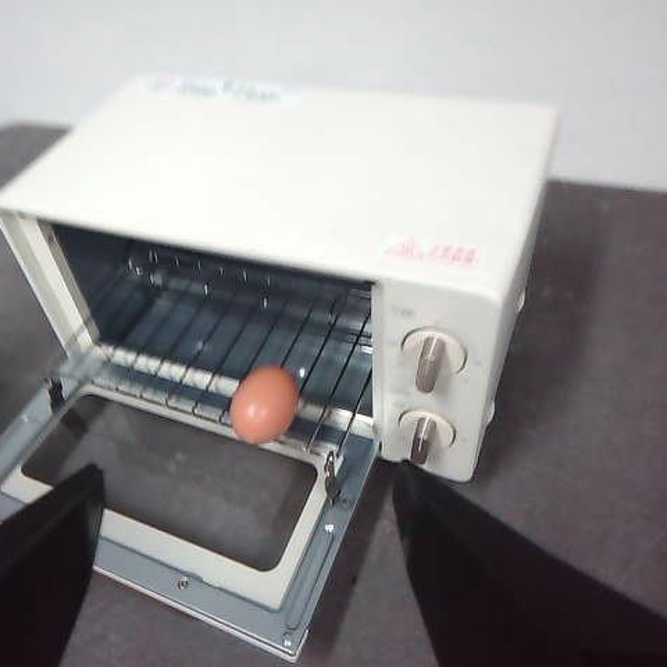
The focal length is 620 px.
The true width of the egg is 4.4 centimeters.
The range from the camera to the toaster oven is 39.3 centimeters.
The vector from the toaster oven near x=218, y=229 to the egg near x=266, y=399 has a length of 12.2 centimeters.
